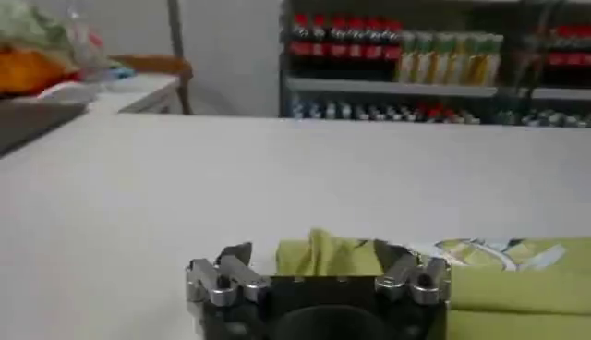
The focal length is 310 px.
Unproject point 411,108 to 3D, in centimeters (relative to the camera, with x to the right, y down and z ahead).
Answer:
(55.7, -31.6, 147.2)

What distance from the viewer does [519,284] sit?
0.246 m

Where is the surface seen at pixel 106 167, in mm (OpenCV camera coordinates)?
(-255, -8, 407)

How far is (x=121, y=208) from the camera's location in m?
0.328

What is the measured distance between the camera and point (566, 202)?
1.207 feet

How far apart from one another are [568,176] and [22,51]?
1089 mm

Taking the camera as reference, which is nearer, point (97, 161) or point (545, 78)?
point (97, 161)

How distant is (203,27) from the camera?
1710mm

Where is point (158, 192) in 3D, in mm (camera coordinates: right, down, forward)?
(-163, 22, 358)

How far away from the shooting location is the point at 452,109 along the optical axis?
1433 millimetres

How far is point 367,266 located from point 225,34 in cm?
176.0

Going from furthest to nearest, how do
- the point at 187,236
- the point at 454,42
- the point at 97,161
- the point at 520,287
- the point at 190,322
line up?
1. the point at 454,42
2. the point at 97,161
3. the point at 187,236
4. the point at 520,287
5. the point at 190,322

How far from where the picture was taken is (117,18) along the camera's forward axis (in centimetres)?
169.9

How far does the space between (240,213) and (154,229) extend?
8.5 centimetres

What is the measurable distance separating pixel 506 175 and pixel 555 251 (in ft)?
0.552

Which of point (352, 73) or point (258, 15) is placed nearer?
point (352, 73)

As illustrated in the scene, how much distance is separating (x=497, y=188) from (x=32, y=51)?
0.983 meters

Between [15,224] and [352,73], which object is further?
[352,73]

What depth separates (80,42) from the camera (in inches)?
27.29

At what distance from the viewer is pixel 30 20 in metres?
0.703

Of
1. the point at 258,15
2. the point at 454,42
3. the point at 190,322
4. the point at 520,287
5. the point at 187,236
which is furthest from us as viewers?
the point at 258,15

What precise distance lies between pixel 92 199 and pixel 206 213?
13.6 cm

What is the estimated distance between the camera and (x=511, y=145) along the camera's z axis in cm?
52.6
